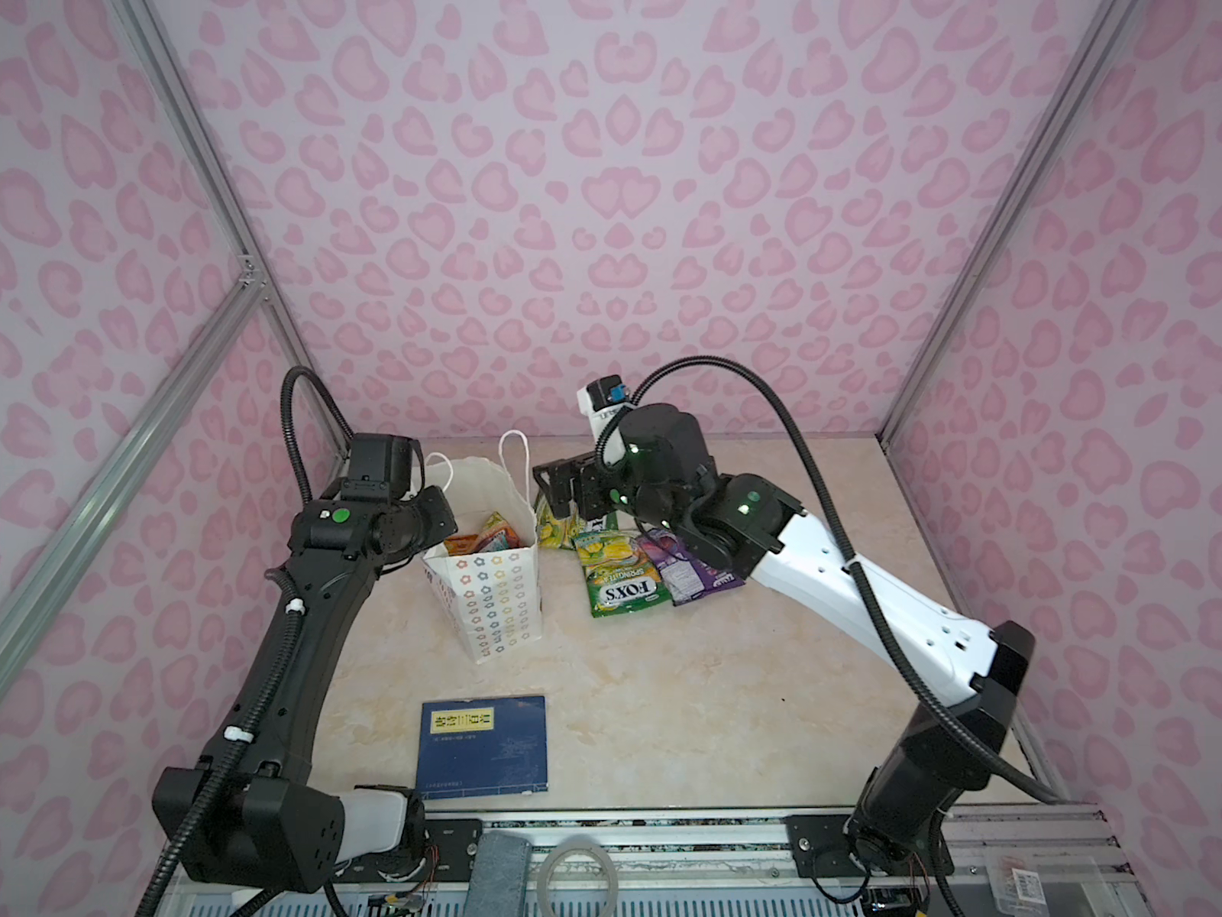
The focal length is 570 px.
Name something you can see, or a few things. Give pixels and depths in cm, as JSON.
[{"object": "dark blue booklet", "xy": [495, 735], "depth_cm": 84.1}]
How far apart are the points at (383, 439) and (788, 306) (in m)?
0.78
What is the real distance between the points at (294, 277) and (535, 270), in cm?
40.9
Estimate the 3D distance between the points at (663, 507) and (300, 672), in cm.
33.2
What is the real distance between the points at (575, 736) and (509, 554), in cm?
31.0
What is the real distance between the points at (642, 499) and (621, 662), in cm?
44.9
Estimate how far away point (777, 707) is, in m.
0.87
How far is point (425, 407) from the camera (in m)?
1.20
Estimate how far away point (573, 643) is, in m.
0.93
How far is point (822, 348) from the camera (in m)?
1.11
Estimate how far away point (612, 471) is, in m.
0.60
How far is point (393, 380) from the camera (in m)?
1.14
